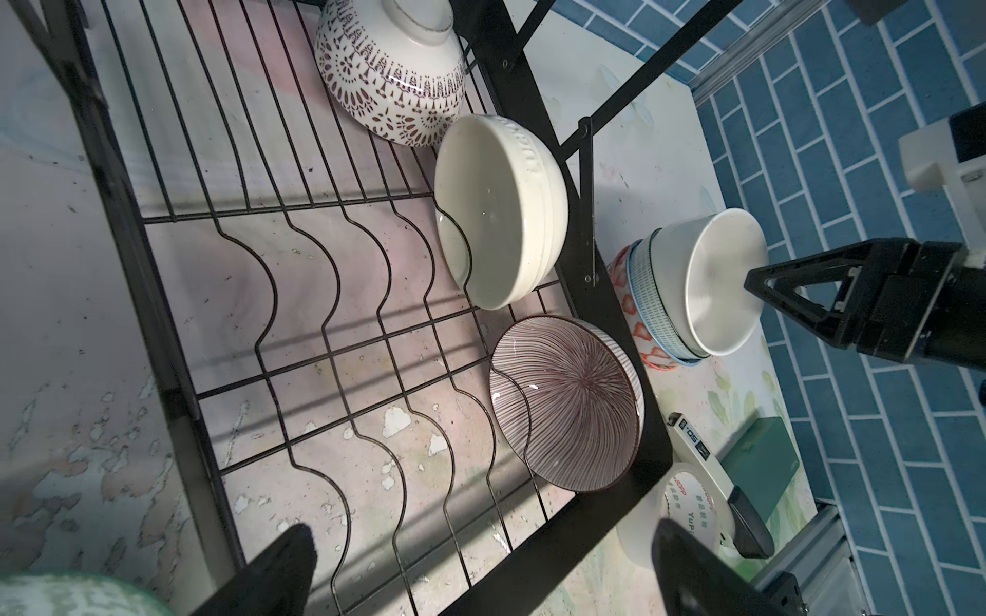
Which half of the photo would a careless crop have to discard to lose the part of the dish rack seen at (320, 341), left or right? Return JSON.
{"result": "left"}

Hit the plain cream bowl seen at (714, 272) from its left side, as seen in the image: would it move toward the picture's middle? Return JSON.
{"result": "no"}

